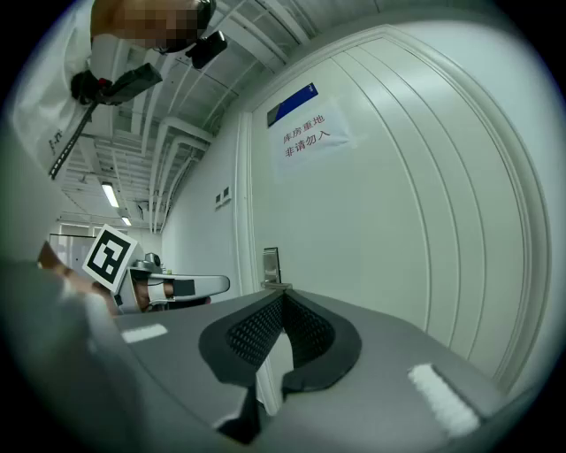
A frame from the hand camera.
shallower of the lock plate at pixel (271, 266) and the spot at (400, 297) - the spot at (400, 297)
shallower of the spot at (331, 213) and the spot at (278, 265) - the spot at (331, 213)
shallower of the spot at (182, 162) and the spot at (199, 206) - the spot at (199, 206)
